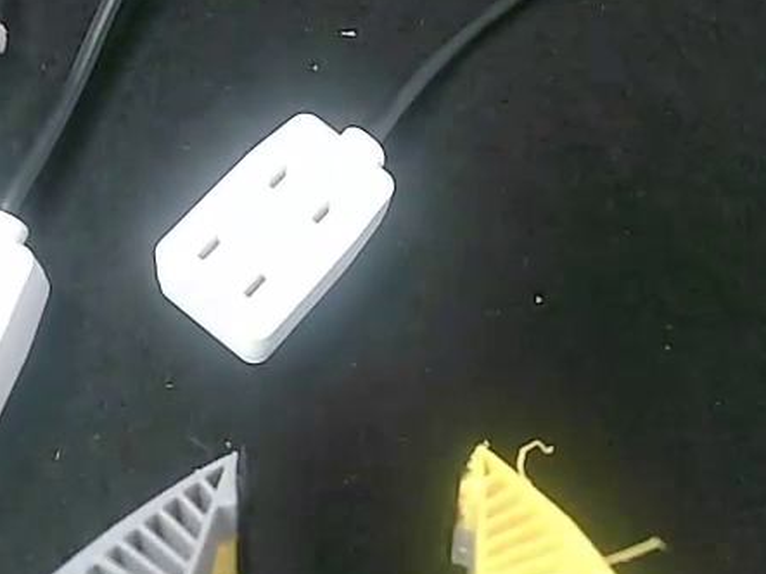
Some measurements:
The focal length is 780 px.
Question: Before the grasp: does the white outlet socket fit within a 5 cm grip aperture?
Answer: yes

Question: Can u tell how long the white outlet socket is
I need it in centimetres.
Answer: About 5.6 cm.

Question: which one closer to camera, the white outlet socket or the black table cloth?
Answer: The white outlet socket is nearer the lens.

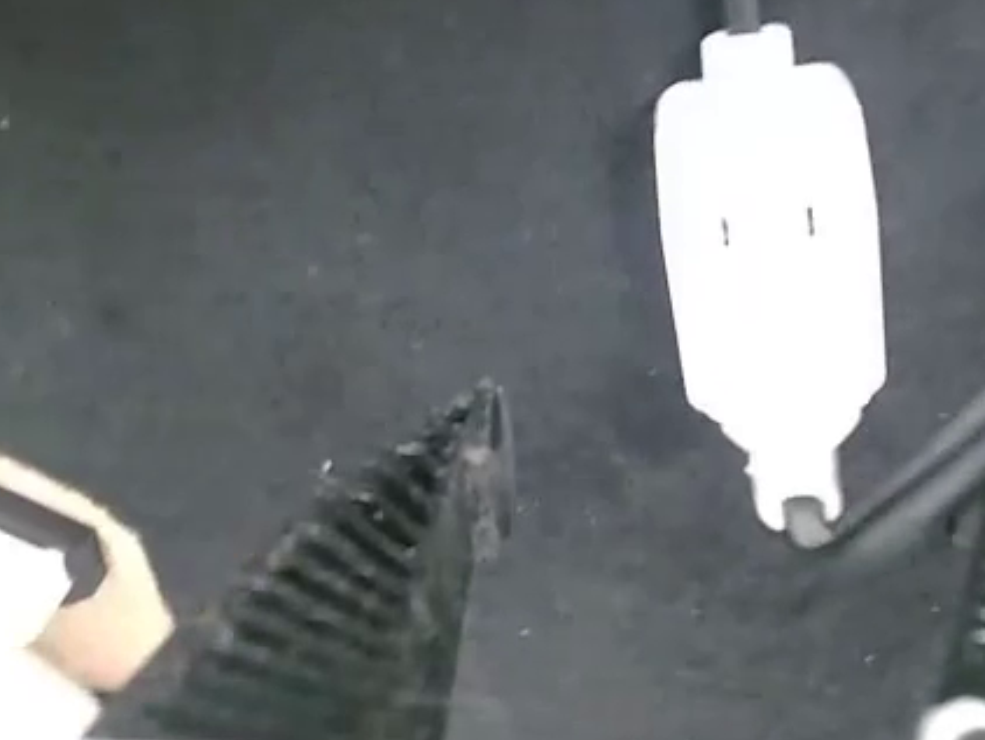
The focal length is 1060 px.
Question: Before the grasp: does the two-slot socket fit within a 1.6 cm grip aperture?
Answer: no

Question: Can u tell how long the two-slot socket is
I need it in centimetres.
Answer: About 6.8 cm.

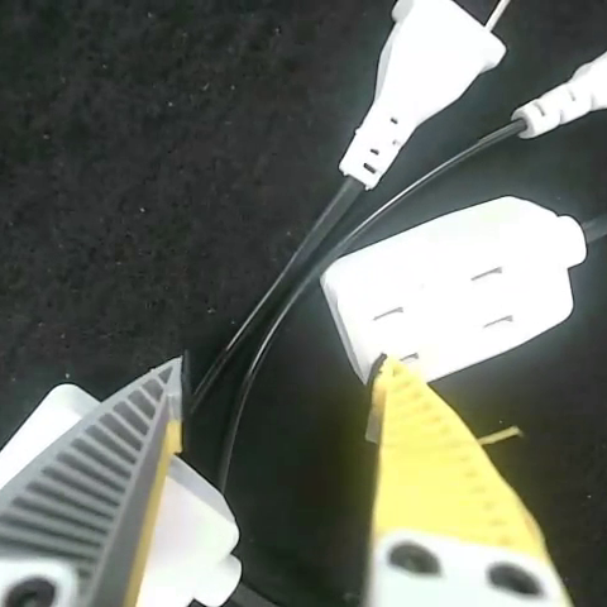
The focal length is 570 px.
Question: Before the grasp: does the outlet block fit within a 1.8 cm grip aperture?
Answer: no

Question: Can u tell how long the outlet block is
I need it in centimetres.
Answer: About 5.9 cm.

